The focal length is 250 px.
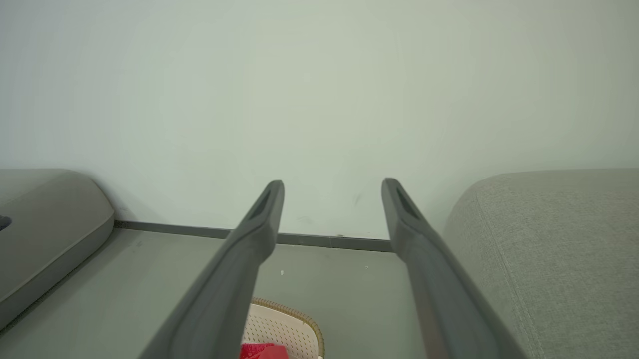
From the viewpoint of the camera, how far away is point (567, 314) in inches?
8.58

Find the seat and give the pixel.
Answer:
(549, 239)

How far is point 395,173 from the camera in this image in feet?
1.344

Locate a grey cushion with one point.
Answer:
(50,224)

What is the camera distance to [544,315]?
9.00 inches

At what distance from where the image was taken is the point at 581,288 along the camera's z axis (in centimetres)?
22.9

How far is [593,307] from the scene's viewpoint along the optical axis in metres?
0.210

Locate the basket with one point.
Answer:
(295, 328)

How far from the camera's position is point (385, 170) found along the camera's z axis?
409mm

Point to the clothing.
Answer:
(261,351)
